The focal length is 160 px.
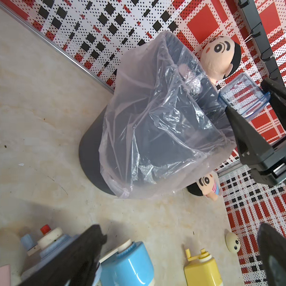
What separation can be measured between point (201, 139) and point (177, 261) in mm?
376

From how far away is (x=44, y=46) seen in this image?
48.5 cm

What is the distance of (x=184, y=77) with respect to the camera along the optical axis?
0.363 meters

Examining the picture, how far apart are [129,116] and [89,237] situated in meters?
0.159

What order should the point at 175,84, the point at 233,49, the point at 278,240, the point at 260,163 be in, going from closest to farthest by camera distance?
the point at 278,240 → the point at 260,163 → the point at 175,84 → the point at 233,49

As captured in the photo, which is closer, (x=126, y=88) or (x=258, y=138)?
(x=258, y=138)

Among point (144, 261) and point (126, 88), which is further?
point (144, 261)

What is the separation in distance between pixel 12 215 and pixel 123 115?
0.705 feet

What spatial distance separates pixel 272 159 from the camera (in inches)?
5.75

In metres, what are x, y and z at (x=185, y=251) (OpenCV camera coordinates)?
(0.127, 0.298, 0.456)

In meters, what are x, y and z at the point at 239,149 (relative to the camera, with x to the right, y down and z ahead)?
(0.132, 0.008, 0.196)

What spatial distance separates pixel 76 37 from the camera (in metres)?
0.527

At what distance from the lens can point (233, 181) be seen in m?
0.865

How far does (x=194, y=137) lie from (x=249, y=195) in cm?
79.5

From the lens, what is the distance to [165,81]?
0.195 metres

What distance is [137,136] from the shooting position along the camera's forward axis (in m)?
0.211

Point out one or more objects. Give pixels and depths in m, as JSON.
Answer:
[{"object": "bin", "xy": [91, 153], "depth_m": 0.352}]

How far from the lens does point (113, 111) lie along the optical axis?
0.855 ft
